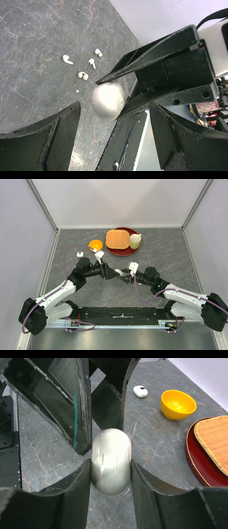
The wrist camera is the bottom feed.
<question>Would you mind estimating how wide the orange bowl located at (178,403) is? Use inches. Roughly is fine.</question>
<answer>Roughly 4 in</answer>
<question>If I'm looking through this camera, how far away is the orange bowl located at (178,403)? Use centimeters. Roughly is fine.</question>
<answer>Roughly 47 cm</answer>
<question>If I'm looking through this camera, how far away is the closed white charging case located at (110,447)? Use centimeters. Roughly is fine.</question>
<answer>Roughly 13 cm</answer>
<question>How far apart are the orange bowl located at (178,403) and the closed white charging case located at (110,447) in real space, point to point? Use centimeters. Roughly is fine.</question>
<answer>Roughly 42 cm</answer>
